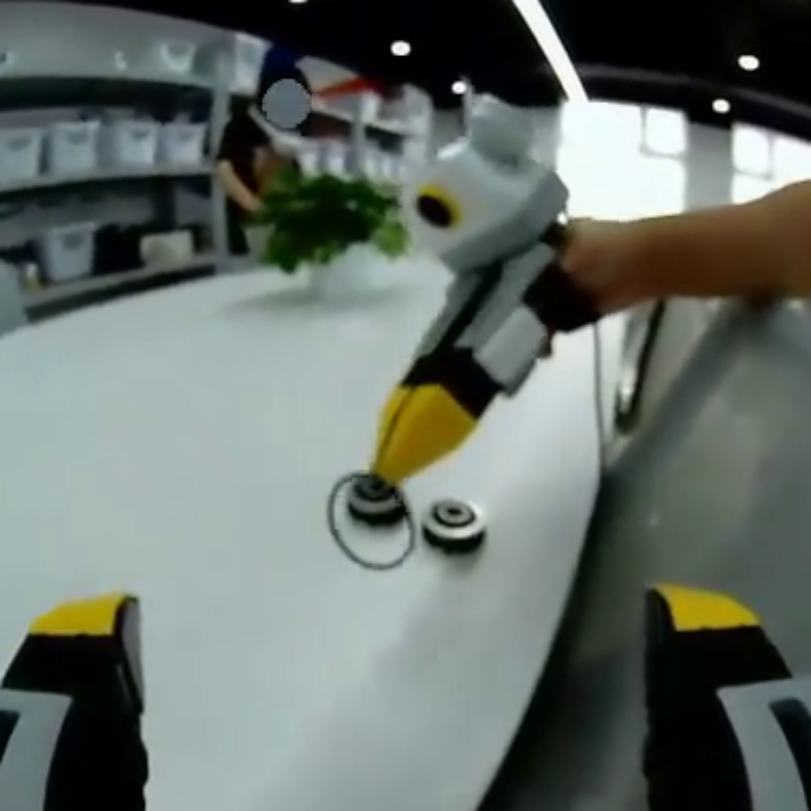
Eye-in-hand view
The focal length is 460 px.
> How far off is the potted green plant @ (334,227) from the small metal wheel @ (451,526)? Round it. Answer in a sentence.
It's about 73cm.
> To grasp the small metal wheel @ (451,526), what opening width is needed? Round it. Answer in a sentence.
I'd say 4cm.
